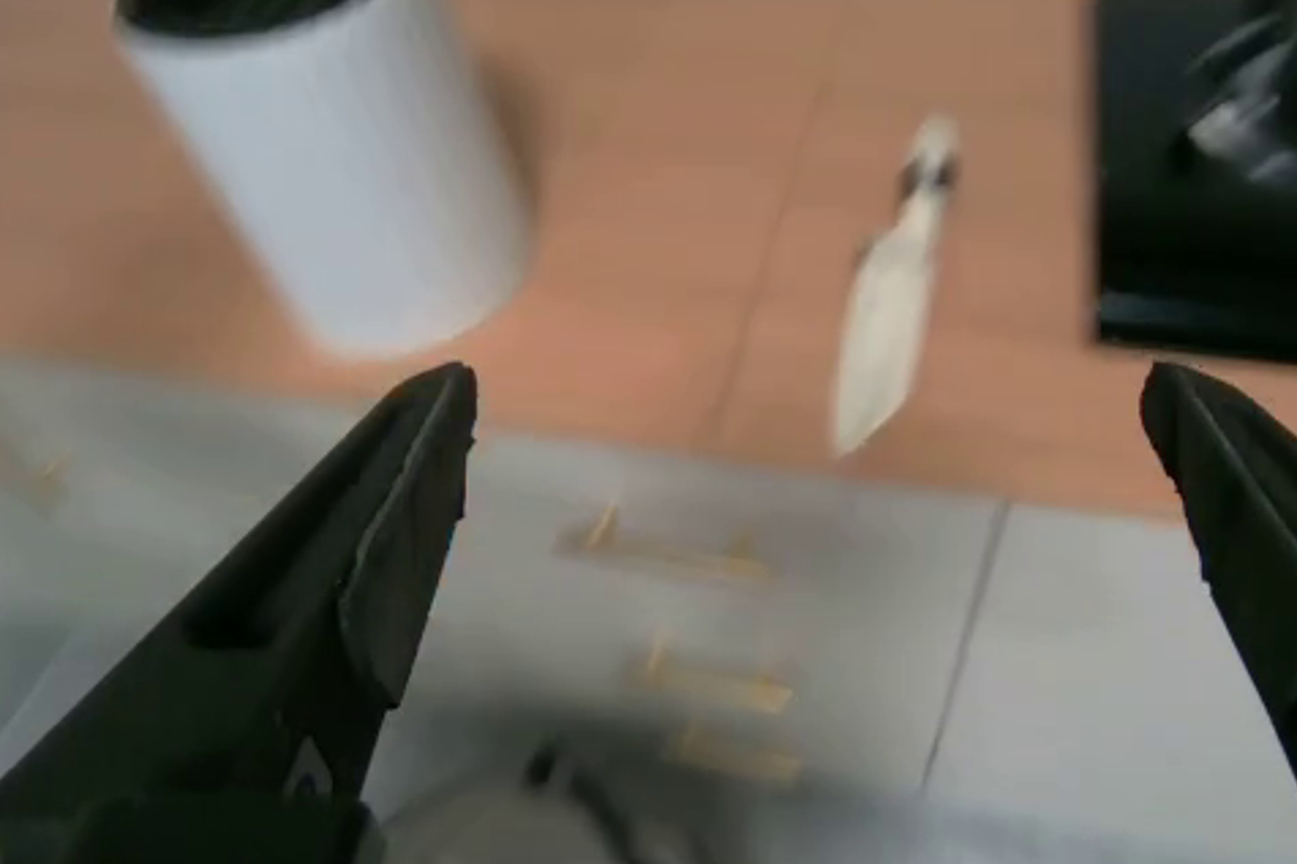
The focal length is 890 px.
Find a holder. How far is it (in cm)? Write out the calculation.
Pixel: (328, 140)
Opposite edges: (212, 187), (475, 66)
Span in pixels = sqrt((475 - 212)^2 + (187 - 66)^2) = 289 px
True span ≈ 14.6 cm
Distance from the camera = focal length * true span / span in pixels = 890 * 14.6 / 289 = 45.0 cm
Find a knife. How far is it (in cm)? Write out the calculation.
Pixel: (889, 328)
Opposite edges: (853, 279), (931, 294)
Span in pixels = sqrt((931 - 853)^2 + (294 - 279)^2) = 79 px
True span ≈ 4.3 cm
Distance from the camera = focal length * true span / span in pixels = 890 * 4.3 / 79 = 48.4 cm
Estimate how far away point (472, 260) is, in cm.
50.5
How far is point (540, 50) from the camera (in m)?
0.66
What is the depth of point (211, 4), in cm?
43.3
